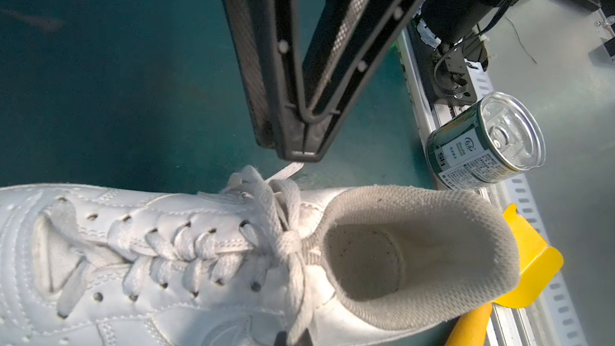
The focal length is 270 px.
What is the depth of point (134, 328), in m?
0.107
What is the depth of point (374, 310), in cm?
11.4
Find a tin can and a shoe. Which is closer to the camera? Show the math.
Tin can: pixel (487, 146), depth ≈ 22.3 cm
Shoe: pixel (89, 292), depth ≈ 10.2 cm
Comparison: 10.2 < 22.3
Closer to the camera: shoe
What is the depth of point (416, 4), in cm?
8.0
